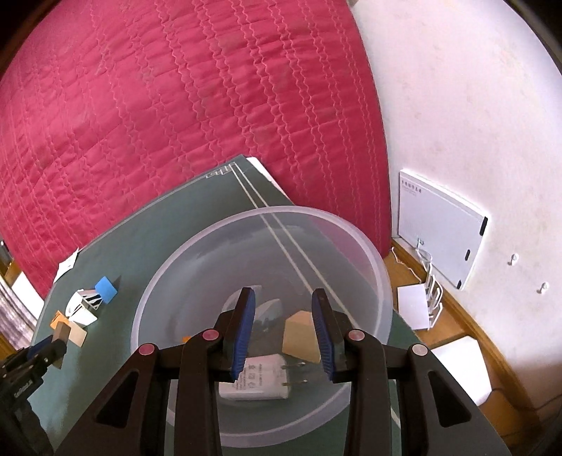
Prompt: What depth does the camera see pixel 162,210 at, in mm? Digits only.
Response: 452

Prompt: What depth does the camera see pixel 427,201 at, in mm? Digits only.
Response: 631

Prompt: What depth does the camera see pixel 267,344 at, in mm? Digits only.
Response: 154

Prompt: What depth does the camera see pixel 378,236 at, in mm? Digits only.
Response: 924

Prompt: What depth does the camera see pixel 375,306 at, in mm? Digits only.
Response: 125

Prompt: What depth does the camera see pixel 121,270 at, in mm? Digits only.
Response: 308

